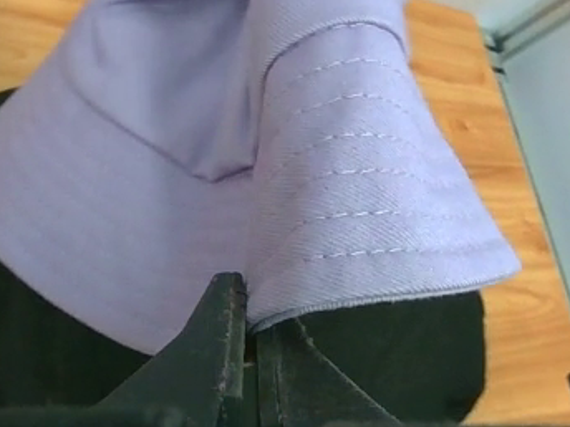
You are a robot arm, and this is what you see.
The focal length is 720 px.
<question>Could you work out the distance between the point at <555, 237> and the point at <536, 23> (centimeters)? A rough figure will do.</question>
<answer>25 cm</answer>
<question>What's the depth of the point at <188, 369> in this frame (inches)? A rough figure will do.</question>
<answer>4 in</answer>
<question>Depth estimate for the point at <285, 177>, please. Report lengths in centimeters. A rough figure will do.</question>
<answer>13 cm</answer>
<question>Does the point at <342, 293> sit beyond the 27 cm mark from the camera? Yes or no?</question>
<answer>no</answer>
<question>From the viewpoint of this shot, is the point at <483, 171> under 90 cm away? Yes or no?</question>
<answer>yes</answer>
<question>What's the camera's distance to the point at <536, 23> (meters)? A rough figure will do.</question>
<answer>0.85 m</answer>
